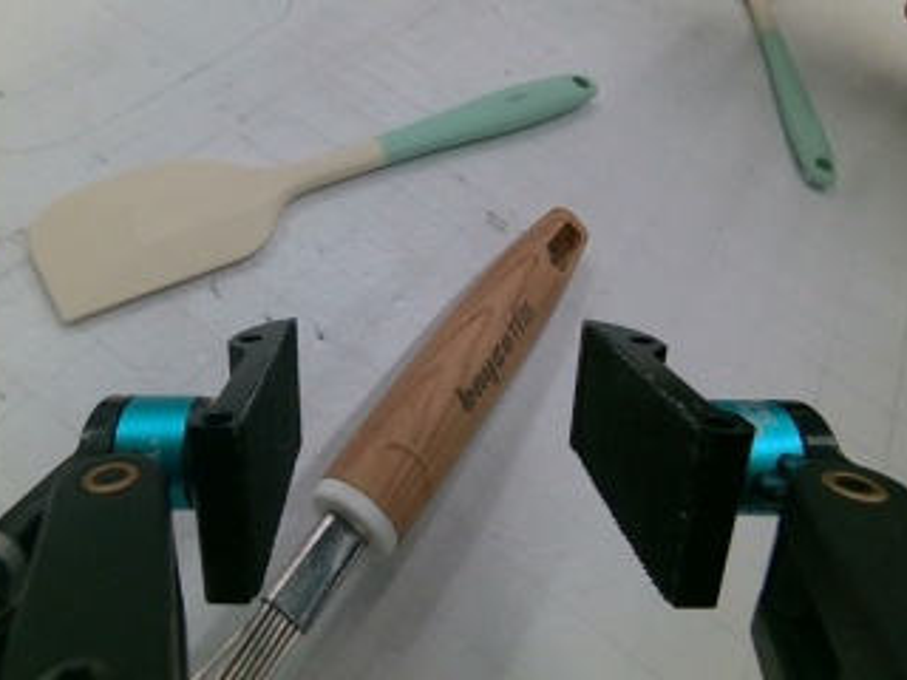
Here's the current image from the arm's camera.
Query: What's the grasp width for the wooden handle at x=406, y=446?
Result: 2.1 centimeters.
